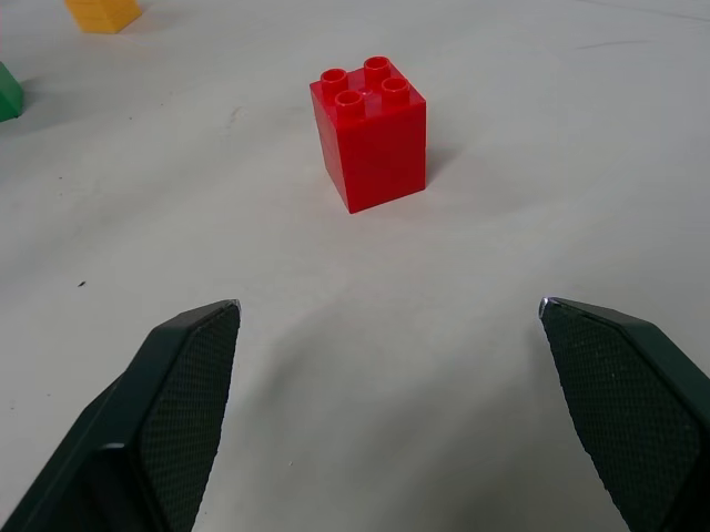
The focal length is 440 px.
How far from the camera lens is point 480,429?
10.3 cm

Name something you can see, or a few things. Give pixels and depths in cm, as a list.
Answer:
- red cube [368,129]: 13.7 cm

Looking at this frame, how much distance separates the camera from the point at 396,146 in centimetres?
14.5

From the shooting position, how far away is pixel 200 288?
5.61 inches

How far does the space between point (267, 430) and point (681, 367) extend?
0.285ft

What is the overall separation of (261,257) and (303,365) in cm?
4.5

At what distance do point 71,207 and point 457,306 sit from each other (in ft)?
0.520

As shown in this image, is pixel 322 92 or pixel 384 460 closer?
pixel 384 460

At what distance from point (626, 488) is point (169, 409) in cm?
7.3

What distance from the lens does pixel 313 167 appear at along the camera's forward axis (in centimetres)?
17.7

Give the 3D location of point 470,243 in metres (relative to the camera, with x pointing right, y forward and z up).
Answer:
(0.039, 0.142, 0.008)

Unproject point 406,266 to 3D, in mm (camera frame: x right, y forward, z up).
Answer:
(18, 139, 0)

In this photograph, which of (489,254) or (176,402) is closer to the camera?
(176,402)

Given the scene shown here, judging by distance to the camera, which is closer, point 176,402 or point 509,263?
point 176,402

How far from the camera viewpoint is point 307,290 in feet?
0.452

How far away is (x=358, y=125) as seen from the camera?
13.5cm

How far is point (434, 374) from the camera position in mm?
115

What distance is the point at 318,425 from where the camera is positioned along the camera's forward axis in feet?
0.360
